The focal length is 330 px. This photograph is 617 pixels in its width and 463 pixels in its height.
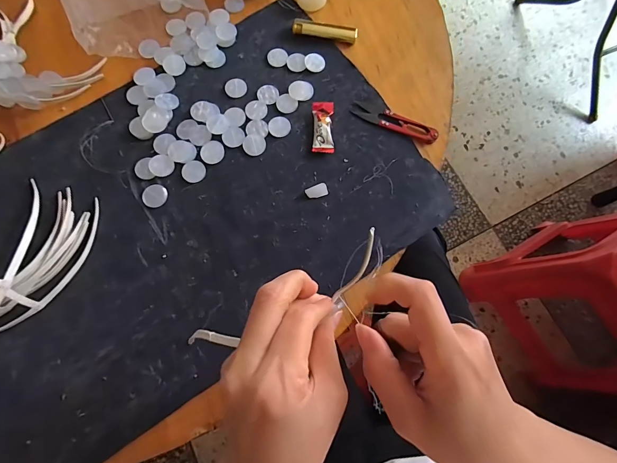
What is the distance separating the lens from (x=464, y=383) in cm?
16.2

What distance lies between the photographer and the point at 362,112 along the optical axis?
0.386 m

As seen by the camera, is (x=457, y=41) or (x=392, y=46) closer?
(x=392, y=46)

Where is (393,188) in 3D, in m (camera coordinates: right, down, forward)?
(0.096, -0.049, 0.363)

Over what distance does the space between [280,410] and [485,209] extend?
1.104 meters

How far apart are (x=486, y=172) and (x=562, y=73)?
0.511m

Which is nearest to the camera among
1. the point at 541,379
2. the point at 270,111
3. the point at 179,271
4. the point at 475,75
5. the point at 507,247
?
the point at 179,271

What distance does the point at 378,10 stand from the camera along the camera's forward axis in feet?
1.405

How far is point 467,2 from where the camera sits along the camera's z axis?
1240 mm

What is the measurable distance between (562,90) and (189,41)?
1330mm

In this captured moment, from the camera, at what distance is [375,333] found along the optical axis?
0.205 metres

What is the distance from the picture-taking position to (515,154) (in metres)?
1.101

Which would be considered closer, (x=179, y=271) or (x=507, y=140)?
(x=179, y=271)

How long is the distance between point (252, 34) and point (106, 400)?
1.420 ft

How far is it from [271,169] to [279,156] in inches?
0.74

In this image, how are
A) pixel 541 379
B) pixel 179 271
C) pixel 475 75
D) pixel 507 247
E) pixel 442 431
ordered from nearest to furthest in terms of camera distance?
pixel 442 431 < pixel 179 271 < pixel 541 379 < pixel 507 247 < pixel 475 75

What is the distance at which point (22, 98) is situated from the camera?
393mm

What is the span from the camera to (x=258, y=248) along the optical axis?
353 mm

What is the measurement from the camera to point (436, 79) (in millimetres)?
397

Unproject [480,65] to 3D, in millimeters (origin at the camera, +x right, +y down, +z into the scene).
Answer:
(646, -624, 1172)

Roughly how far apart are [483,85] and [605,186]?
1.779 ft

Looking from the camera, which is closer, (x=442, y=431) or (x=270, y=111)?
(x=442, y=431)

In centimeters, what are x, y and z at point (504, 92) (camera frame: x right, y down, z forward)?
(71.6, -50.6, 113.8)
